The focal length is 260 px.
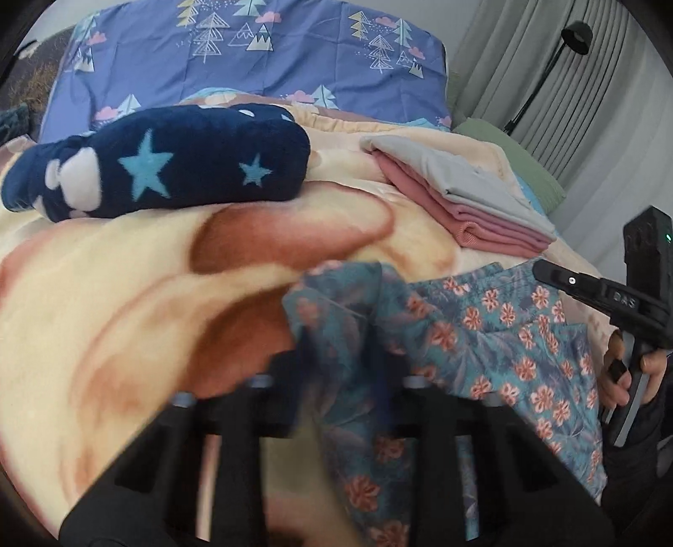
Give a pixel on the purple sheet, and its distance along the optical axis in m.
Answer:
(268, 55), 0.557 m

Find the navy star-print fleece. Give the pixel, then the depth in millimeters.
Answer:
[168,164], 154 millimeters

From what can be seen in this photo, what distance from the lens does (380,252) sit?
0.193 meters

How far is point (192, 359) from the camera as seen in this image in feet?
0.354

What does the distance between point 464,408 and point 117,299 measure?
0.579ft

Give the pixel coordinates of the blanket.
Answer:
(104, 295)

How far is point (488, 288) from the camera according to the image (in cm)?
16.7

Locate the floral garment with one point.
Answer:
(496, 349)

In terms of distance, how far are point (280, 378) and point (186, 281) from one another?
0.091 metres

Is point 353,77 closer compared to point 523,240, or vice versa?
point 523,240

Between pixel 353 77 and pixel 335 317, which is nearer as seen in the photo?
pixel 335 317

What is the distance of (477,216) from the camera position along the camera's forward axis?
0.219 meters

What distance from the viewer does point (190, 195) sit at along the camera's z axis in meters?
0.172

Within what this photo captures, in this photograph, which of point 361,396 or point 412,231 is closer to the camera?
point 361,396

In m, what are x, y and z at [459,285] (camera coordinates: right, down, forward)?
(0.086, 0.014, 0.167)

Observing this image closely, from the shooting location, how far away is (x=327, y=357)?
10.0 centimetres

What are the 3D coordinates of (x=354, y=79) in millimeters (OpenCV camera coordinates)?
(60, -629, 696)

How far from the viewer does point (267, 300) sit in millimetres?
142

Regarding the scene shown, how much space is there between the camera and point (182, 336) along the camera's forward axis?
0.113 m

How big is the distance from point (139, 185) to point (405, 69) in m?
0.992

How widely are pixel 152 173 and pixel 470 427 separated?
0.794 ft
